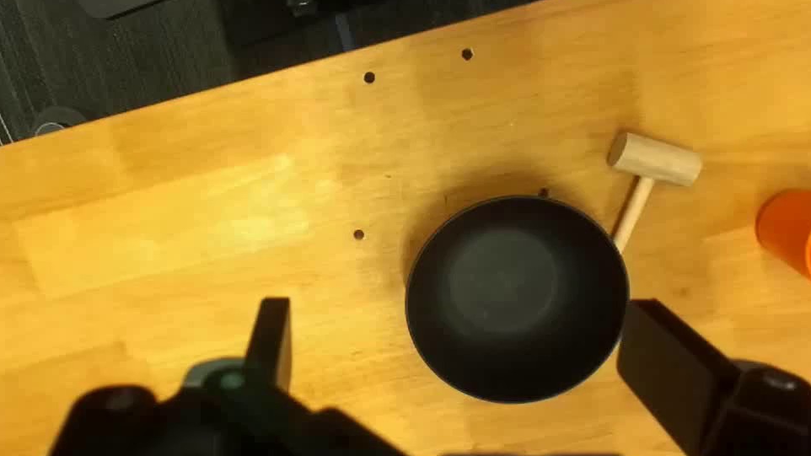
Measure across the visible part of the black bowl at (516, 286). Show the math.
True size ≈ 16.5 cm
Edges: (517, 196), (517, 402)
Size in pixels = 402 − 196 = 206 px
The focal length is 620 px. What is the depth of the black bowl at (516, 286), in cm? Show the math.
Distance from the camera = focal length × true size / size in pixels = 620 × 16.5 / 206 = 49.7 cm
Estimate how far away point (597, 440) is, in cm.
57.6
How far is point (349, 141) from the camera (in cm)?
53.0
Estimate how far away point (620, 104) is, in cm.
50.4
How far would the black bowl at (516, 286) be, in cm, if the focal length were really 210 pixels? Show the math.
Distance from the camera = focal length × true size / size in pixels = 210 × 16.5 / 206 = 16.8 cm
